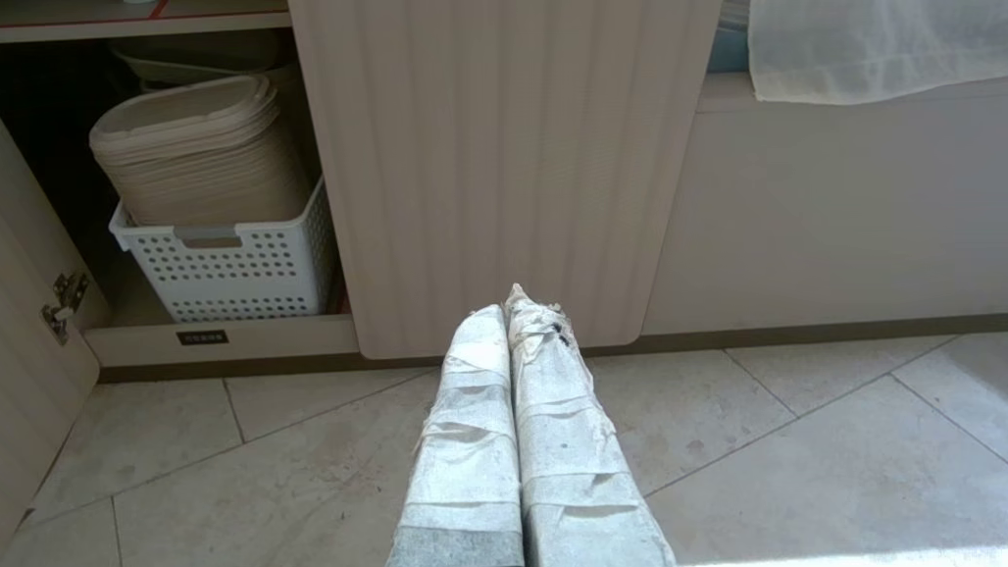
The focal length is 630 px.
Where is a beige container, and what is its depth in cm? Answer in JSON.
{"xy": [193, 148], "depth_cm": 73.7}
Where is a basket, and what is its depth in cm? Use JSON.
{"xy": [245, 271], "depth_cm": 84.9}
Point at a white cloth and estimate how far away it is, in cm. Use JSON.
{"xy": [842, 52], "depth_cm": 66.6}
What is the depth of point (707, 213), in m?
0.790
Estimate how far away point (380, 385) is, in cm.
96.6
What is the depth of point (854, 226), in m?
0.814
